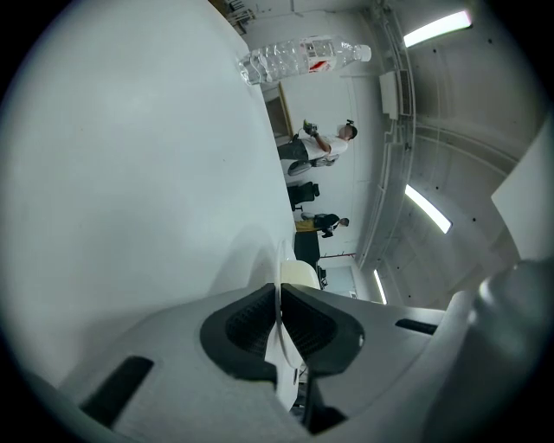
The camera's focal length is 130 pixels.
<question>Estimate depth: the spot at pixel column 368, row 176. Answer in m. Tell me briefly.</question>
<answer>About 2.89 m from the camera.</answer>
<question>Estimate how far from the lens the spot at pixel column 236, row 234 is. Answer in m. Tell me briefly.</question>
<answer>I'd estimate 0.12 m.</answer>
<question>Let me know the depth of the spot at pixel column 331, row 106. Answer in m. Tell me briefly.</question>
<answer>Around 2.09 m.</answer>
